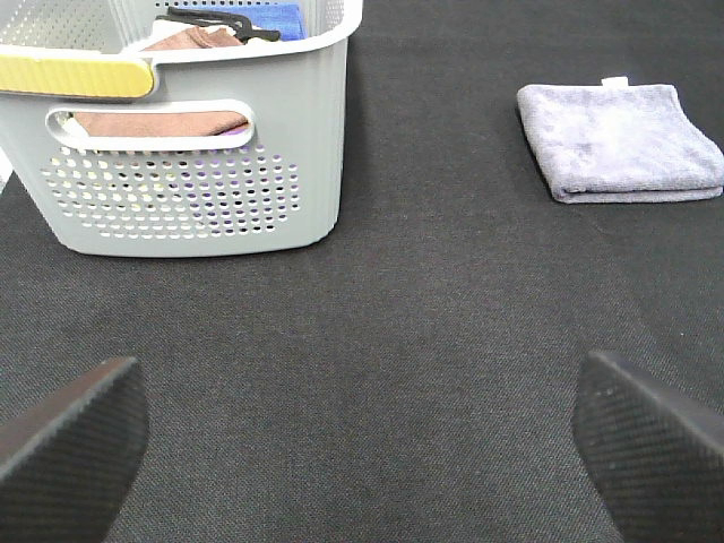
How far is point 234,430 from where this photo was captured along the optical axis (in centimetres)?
35.1

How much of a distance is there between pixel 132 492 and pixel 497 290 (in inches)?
10.93

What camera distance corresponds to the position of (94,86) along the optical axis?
0.966ft

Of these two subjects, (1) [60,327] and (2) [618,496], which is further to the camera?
(1) [60,327]

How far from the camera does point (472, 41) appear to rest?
25.68 inches

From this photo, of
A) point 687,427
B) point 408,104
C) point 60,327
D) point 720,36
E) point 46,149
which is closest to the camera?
point 687,427

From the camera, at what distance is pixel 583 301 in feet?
1.379

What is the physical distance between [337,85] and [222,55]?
7.5 cm

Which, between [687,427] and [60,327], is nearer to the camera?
[687,427]

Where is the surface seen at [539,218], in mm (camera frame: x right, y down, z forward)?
(152, -24, 474)

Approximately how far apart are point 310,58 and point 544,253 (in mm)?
251

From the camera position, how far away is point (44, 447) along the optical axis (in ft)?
0.264

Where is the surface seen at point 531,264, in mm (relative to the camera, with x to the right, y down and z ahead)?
(135, 14, 441)

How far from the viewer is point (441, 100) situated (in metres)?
0.578

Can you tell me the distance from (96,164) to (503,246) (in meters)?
0.303

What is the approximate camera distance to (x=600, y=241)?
1.510 ft

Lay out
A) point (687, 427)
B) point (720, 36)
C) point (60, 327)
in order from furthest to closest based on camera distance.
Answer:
point (720, 36), point (60, 327), point (687, 427)

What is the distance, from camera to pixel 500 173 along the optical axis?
509mm

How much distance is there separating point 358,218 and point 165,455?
22.8cm

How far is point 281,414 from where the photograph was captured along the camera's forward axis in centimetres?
35.8

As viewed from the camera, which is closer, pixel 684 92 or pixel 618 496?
pixel 618 496

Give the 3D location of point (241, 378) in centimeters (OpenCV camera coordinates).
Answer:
(-7.9, 8.8, 37.3)

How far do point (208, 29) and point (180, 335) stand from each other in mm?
299
